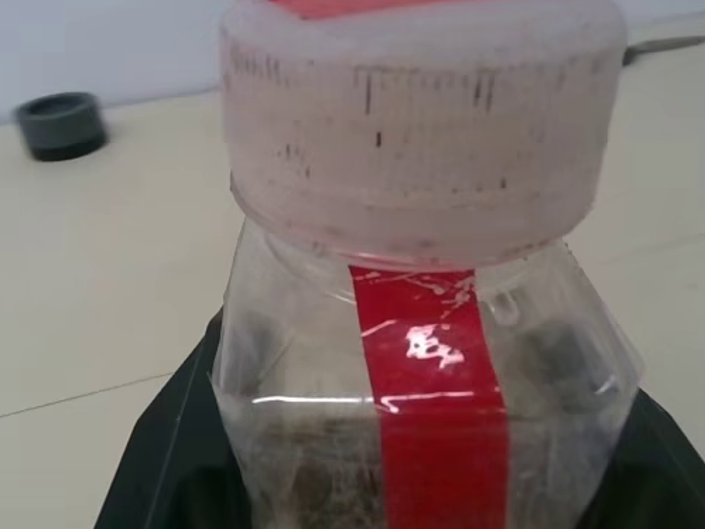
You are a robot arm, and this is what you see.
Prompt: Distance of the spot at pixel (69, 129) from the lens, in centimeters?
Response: 43.2 cm

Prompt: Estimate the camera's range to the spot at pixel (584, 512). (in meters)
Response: 0.065 m

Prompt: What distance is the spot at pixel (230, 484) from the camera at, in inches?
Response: 2.5 in

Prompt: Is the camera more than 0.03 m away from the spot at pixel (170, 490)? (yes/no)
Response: yes

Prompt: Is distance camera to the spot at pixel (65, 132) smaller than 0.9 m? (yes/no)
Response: yes

